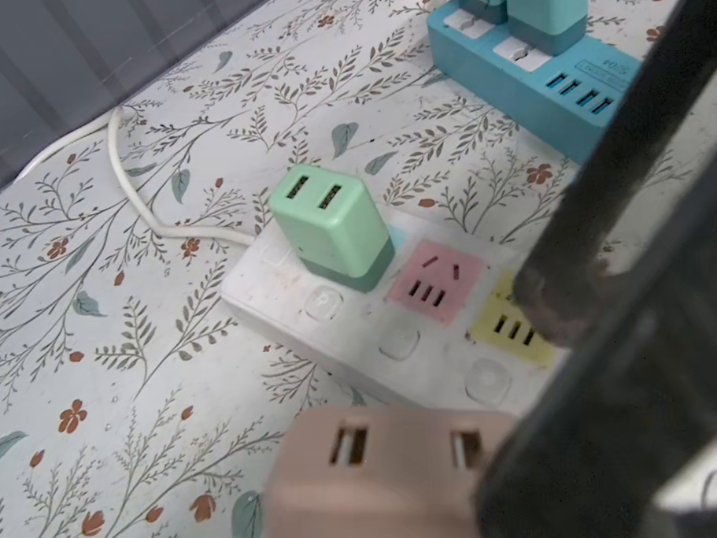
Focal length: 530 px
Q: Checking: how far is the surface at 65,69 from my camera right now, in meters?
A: around 0.474 m
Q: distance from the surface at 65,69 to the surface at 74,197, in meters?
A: around 0.132 m
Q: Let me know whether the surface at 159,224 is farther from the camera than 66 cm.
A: nope
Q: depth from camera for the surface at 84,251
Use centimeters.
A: around 37.0 cm
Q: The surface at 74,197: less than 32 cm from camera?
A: nope
